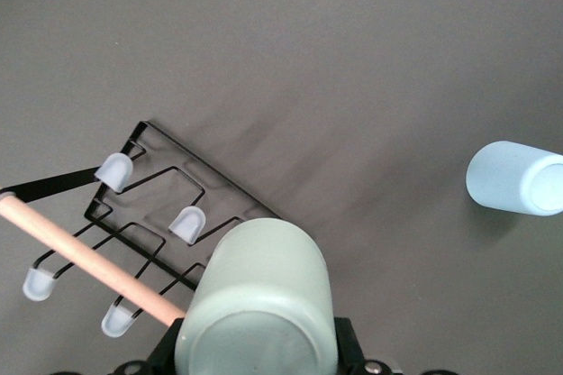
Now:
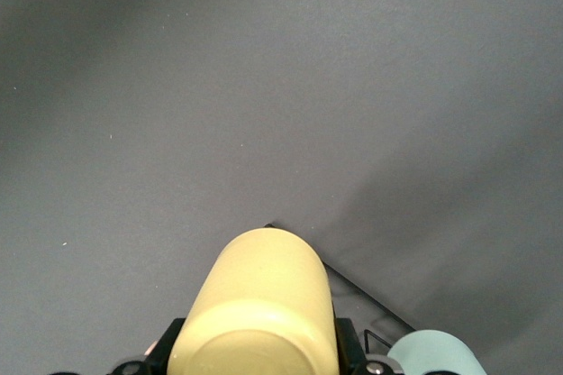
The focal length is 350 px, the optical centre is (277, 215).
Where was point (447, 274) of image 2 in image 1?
[308, 168]
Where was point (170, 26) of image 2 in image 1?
out of view
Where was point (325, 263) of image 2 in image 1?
[201, 159]
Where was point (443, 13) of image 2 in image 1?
out of view
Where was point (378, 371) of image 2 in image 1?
on the gripper
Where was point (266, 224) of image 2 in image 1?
[140, 121]
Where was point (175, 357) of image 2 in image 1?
moved
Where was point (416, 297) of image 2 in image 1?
[282, 190]
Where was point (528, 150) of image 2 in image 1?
[376, 55]
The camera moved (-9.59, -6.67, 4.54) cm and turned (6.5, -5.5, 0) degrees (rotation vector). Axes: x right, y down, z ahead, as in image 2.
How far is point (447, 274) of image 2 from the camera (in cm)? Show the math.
Same point in image 1: (308, 168)
Lens distortion: small
Without the rotation = (308, 168) rotated by (-6.5, 5.5, 0) degrees = (342, 208)
Parallax in x = 342 - 447 = -105 px
Pixels from centre = 342 - 277 = 65 px
Depth = (focal length · move right - pixels from centre · move ahead) / parallax = (350 · (-9.59) - 65 · 4.54) / (-105) = (-3356.5 - 295.1) / (-105) = -3651.6 / (-105) = 34.8 cm
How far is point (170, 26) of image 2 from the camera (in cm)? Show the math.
Same point in image 1: out of view, so can't triangulate
Estimated depth ≈ 33.9 cm
